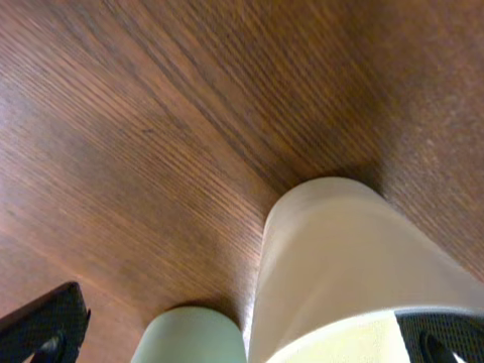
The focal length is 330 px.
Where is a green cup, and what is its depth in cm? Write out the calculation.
Location: (191, 336)
Edges: (143, 334), (241, 334)
Size in pixels = 241 − 143 = 98 px
Real size ≈ 5.2 cm
Distance = focal length × real size ÷ size in pixels = 330 × 5.2 ÷ 98 = 17.5 cm
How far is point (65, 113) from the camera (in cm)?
13.3
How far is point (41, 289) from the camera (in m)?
0.176
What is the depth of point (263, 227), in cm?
15.7
